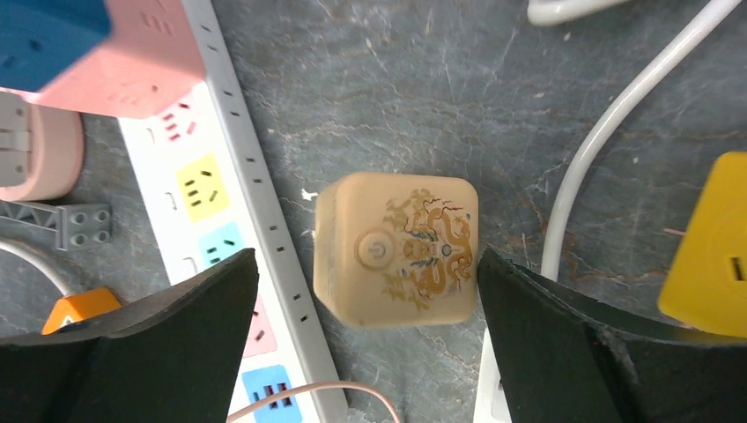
Reading the image from its top edge downward, does the yellow plug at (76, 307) come after the pink adapter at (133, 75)?
Options: no | yes
Answer: yes
Of the pink adapter and the yellow plug, is the yellow plug the one that isn't nearer the camera?
Options: no | yes
Answer: yes
Suppose a hand presses on the camera-view left side of the pink adapter and shoves it sideways; will the pink adapter go away from the gripper or toward the gripper?
Options: toward the gripper | away from the gripper
Answer: toward the gripper
If a point cloud filter discards everything nearer than a cutoff distance, which of the yellow plug or the pink adapter could survive while the other is cut?
Options: the pink adapter | the yellow plug
Answer: the yellow plug
Sorting by position in the frame with the highest in the image listed first, which of the yellow plug or the pink adapter comes first?
Options: the yellow plug | the pink adapter
Answer: the pink adapter
